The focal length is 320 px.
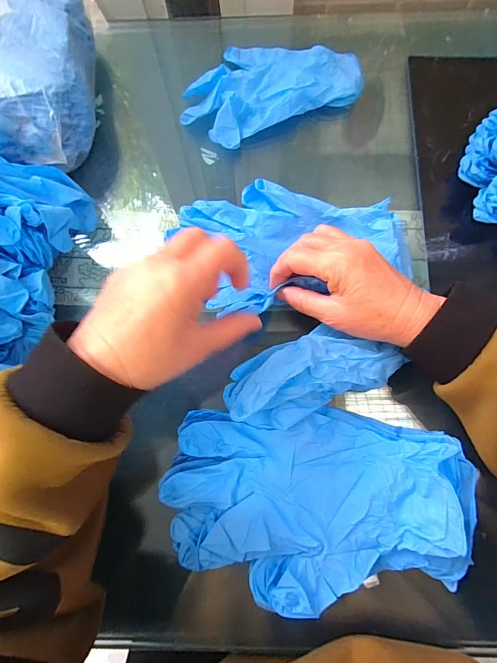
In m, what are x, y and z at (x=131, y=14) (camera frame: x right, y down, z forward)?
(-0.175, -0.473, 0.484)

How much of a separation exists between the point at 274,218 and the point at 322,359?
15.3cm

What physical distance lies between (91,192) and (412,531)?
1.565ft

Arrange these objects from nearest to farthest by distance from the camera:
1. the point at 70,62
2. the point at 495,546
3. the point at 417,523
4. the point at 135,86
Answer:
the point at 417,523 < the point at 495,546 < the point at 70,62 < the point at 135,86

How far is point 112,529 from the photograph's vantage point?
0.305 m

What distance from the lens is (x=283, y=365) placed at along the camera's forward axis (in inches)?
9.90

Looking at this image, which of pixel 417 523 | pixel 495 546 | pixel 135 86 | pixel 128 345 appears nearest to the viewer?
pixel 128 345

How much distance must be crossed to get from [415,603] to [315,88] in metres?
0.548

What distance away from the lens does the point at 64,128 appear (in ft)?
1.105

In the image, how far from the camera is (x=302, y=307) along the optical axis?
292mm

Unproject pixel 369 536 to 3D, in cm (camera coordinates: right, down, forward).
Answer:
(9.2, 15.6, 24.6)

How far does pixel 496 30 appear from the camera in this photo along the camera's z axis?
1098 mm

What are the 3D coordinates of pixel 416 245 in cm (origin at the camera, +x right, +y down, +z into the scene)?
(18.3, -9.4, 35.2)

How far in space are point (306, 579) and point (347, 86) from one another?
19.38 inches

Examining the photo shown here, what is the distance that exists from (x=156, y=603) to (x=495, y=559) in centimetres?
32.3

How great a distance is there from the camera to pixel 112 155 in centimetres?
42.4

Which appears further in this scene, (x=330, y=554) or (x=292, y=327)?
(x=292, y=327)

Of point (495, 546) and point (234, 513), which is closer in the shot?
point (234, 513)

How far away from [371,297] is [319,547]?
19.3 centimetres

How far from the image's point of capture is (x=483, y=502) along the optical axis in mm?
311

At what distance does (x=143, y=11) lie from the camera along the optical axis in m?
0.483

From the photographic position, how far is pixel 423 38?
3.792 ft

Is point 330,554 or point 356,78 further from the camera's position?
point 356,78
